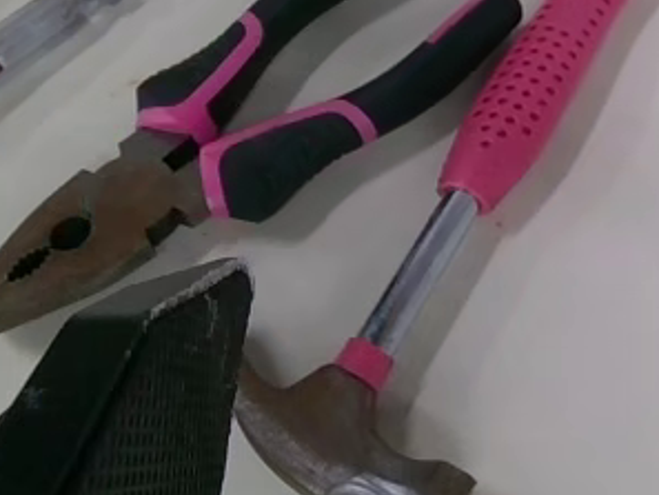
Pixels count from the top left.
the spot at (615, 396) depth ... 18.7 cm
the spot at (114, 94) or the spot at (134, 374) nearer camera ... the spot at (134, 374)
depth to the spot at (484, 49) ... 22.4 cm
